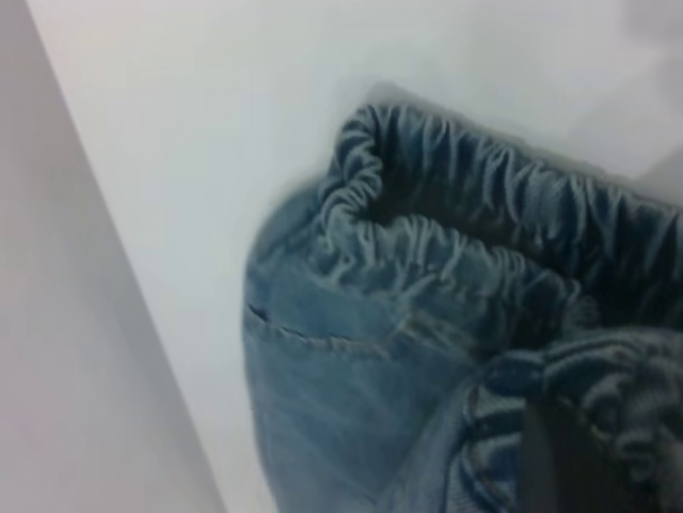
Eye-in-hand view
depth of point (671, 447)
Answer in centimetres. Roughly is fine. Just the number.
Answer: 11
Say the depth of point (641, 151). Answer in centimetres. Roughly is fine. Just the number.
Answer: 19
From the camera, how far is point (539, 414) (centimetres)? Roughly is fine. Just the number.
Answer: 11
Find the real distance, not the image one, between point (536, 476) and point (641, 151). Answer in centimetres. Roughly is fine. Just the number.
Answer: 12
